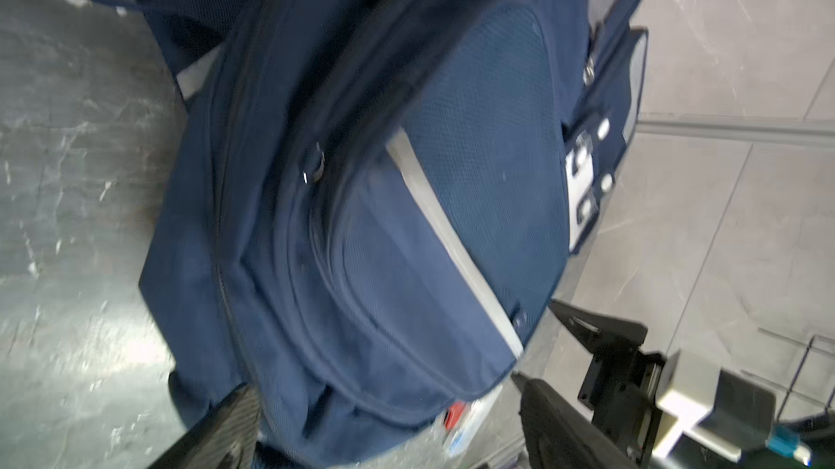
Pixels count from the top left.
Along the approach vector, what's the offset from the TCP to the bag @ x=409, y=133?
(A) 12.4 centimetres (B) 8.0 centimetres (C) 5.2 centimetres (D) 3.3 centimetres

(B) 8.0 centimetres

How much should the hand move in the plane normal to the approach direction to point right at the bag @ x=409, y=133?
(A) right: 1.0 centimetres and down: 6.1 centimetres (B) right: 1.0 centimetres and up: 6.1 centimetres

(B) right: 1.0 centimetres and up: 6.1 centimetres

